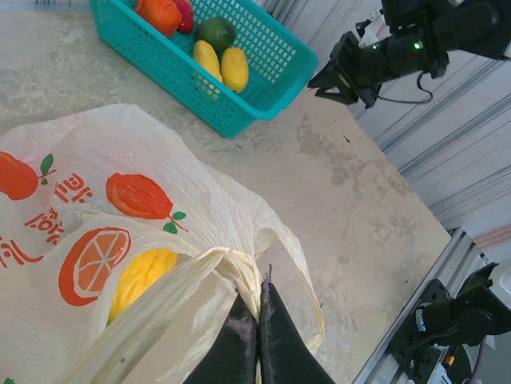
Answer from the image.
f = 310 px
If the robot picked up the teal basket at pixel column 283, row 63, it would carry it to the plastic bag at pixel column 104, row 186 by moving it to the left in the frame.
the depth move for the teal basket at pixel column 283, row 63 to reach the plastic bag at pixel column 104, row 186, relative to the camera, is closer
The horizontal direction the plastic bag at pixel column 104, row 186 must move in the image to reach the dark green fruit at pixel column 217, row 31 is right.
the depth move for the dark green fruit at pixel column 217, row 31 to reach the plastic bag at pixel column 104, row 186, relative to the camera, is closer
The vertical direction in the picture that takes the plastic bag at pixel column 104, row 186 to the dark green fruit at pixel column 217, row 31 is up.
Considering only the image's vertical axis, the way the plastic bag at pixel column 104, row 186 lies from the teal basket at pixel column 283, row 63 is down.
